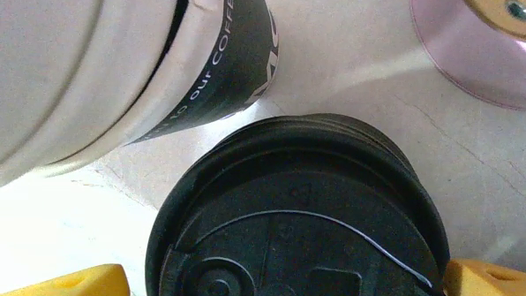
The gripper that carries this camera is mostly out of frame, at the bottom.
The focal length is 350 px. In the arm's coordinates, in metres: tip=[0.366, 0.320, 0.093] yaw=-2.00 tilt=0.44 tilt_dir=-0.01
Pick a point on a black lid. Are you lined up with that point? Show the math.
Black lid: at (296, 249)
Going straight down, the gripper lands at: (283, 282)
Offset right in the picture ≈ 0.004 m
Offset up in the picture ≈ 0.012 m
Picture right, in the arm's axes = (cos(yaw), sin(yaw)) = (cos(-2.00), sin(-2.00)) = (-0.416, -0.909)
Picture up, in the arm's axes = (-sin(yaw), cos(yaw)) = (0.909, -0.416)
Move = offset right × picture right + offset up × picture up = 0.004 × (-0.416, -0.909) + 0.012 × (0.909, -0.416) = (0.009, -0.009) m
New position = tip + move = (0.366, 0.320) + (0.009, -0.009) = (0.375, 0.311) m
Length of the move = √(0.009² + (-0.009)²) = 0.013 m
Lined up (within 0.02 m)? 0.013 < 0.02, so yes
